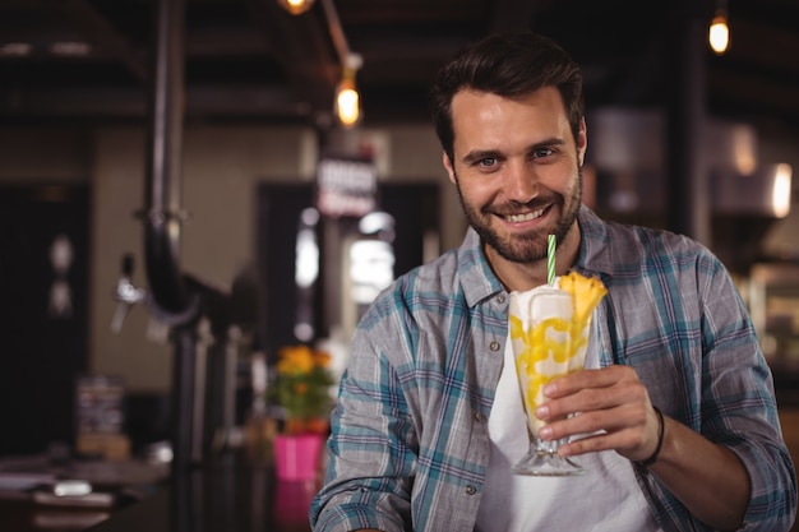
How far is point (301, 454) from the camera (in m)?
2.94
